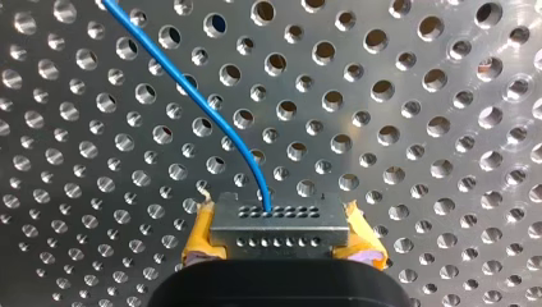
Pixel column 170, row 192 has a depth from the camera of 8 in.
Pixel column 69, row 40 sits 6 in from the camera.
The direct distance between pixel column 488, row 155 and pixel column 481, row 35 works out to 2 in.
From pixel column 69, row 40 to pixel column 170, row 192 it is 3 in.
